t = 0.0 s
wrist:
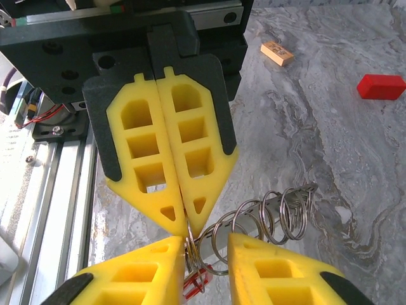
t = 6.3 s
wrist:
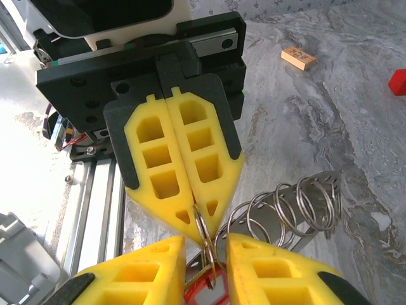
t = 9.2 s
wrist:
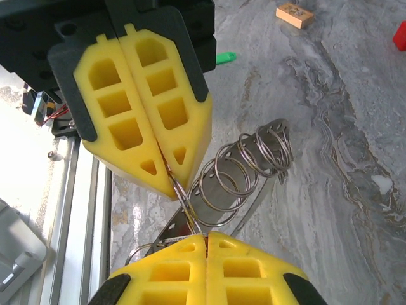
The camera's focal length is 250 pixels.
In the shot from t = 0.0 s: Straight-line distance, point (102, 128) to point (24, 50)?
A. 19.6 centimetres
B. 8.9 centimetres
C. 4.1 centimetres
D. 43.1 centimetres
C.
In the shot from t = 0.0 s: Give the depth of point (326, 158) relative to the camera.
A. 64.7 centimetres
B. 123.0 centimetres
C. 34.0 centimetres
C.
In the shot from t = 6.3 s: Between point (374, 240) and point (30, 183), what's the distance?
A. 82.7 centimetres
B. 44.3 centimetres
B.
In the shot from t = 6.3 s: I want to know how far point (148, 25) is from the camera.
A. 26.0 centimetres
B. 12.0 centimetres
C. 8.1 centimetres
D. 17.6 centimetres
B.
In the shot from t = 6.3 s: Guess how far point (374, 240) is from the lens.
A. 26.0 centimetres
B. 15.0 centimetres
A.
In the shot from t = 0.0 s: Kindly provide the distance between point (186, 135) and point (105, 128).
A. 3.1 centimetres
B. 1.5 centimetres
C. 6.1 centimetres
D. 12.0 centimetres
A.
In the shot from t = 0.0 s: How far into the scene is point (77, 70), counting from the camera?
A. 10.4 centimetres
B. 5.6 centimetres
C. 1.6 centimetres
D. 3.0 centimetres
A.
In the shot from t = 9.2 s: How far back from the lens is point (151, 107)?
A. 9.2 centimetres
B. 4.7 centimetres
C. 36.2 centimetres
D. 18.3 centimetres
A.
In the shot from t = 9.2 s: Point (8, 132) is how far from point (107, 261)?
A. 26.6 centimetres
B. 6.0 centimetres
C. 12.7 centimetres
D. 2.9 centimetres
A.
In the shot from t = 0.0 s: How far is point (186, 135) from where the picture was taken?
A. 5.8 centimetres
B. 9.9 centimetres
B.
